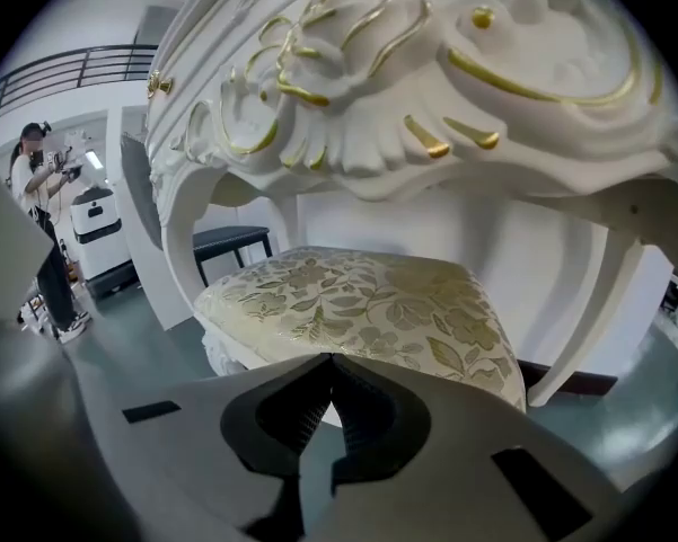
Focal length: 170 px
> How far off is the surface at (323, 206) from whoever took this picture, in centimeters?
Around 54.0 cm.
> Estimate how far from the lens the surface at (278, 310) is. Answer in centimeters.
Around 14.7 cm.
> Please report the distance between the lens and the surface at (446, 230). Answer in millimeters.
Around 381 mm.
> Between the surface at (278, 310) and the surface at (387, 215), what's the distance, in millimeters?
Around 399 mm.
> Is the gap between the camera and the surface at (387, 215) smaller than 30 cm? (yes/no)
No.
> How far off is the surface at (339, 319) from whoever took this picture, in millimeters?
Around 136 mm.
